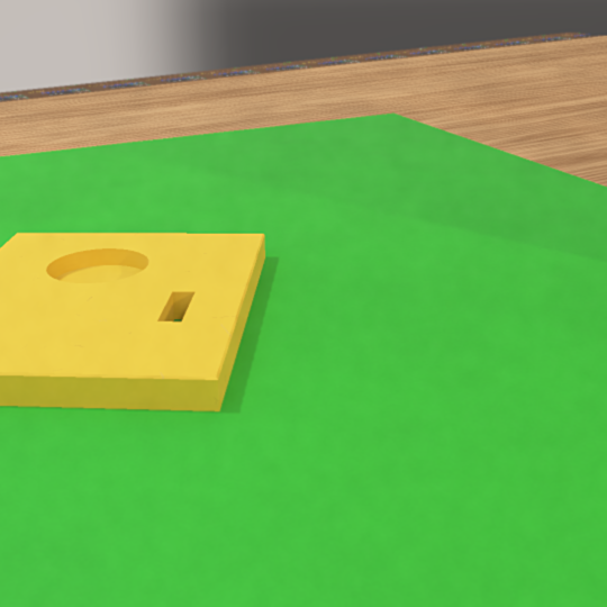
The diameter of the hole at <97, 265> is 3 centimeters.
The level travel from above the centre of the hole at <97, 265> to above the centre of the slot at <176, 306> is 4 centimeters.
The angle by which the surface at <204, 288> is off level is 0 degrees.
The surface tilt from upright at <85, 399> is 0 degrees.
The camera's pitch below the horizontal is 22 degrees.
